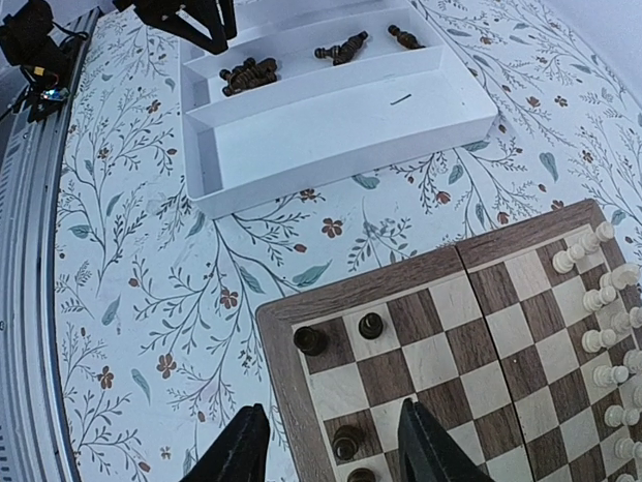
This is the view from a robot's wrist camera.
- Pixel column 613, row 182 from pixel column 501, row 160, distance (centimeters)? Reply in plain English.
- As the crow flies, pixel column 613, row 182 to pixel column 501, row 160 is 13.0 centimeters.
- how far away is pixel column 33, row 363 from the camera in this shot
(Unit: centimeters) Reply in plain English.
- The camera is separated from pixel column 33, row 363 by 24.9 centimeters.
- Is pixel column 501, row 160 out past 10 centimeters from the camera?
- Yes.
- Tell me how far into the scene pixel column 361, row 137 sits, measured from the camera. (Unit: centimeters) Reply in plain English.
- Measured from the camera, pixel column 361, row 137 is 30.0 centimeters away.
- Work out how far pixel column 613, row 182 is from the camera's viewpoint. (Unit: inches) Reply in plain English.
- The distance between the lens and pixel column 613, row 182 is 10.3 inches.
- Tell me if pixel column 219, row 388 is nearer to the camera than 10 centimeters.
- No.
